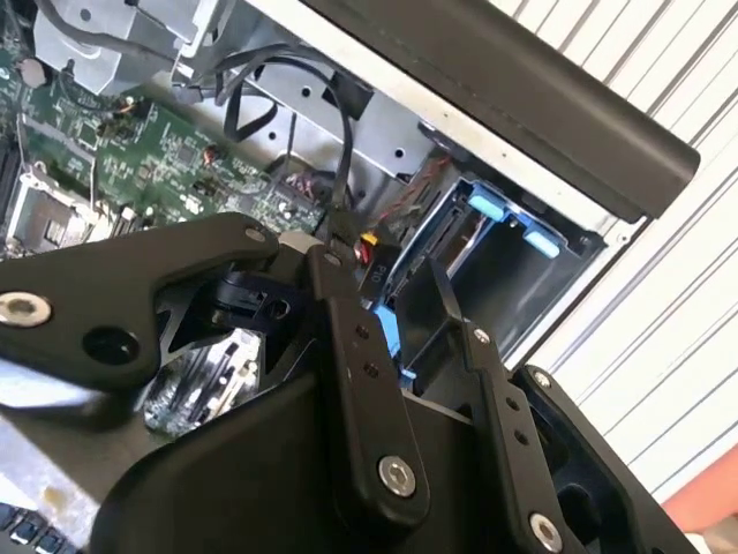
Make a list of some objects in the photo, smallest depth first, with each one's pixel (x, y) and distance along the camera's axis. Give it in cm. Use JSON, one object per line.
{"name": "blue drive bracket", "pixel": [494, 206], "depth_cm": 19.8}
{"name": "green circuit board", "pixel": [156, 163], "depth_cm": 35.3}

